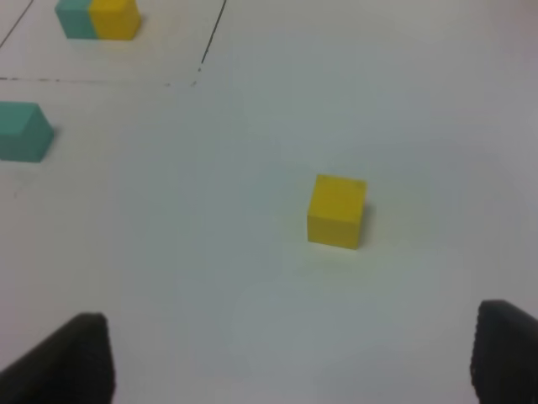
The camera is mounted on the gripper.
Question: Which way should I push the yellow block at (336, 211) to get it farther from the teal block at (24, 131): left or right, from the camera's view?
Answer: right

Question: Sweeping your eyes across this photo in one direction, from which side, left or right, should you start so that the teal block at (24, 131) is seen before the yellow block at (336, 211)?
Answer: left

